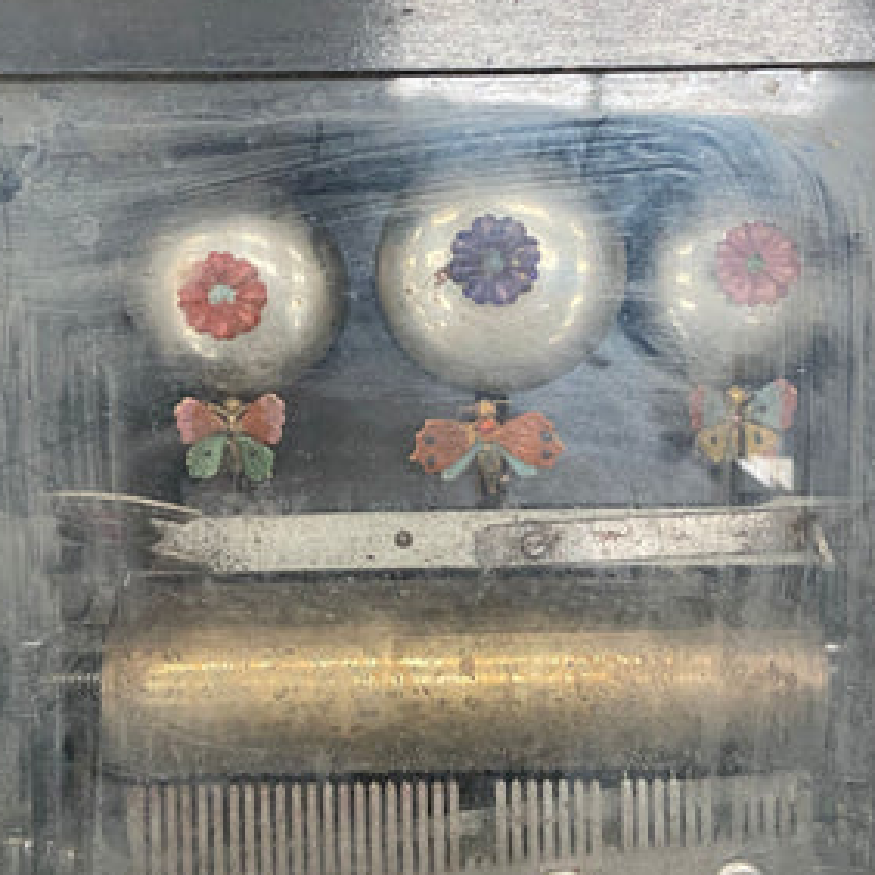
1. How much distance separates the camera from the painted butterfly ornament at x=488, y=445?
roughly 454 mm
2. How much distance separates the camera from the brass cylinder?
roughly 452 mm
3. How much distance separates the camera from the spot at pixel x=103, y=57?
roughly 444 mm
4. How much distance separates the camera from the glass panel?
roughly 455 mm
